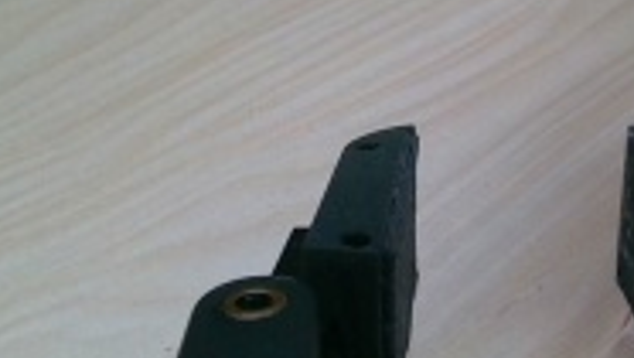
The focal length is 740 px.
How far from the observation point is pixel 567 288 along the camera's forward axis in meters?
0.22

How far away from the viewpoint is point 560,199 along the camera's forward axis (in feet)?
0.79

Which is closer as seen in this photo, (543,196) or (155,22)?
(543,196)

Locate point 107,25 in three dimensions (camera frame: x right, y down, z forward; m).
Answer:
(-0.073, -0.055, 0.289)

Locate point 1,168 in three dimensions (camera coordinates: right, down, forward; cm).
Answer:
(-9.2, -0.3, 24.6)

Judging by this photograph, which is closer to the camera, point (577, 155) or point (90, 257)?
point (90, 257)

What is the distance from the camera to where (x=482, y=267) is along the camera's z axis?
0.22 metres

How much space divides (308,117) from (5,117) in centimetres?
9.4

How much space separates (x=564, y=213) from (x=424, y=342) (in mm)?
68

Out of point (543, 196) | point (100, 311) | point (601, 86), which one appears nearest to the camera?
point (100, 311)

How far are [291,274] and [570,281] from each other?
0.16m

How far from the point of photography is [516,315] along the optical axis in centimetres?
21.2

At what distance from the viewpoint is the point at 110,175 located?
0.804 ft

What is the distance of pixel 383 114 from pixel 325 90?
0.076 ft

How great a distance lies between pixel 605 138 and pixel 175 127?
0.490 feet

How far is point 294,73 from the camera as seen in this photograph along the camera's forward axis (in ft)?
0.90

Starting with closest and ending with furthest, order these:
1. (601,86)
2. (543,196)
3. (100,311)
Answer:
(100,311), (543,196), (601,86)

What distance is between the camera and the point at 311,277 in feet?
0.27

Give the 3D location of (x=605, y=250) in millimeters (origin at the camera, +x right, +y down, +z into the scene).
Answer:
(93, 23, 226)

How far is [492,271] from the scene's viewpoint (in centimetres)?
22.2

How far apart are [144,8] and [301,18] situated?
5.7 centimetres

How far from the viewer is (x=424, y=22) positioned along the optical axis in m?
0.30

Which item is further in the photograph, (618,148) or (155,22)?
(155,22)
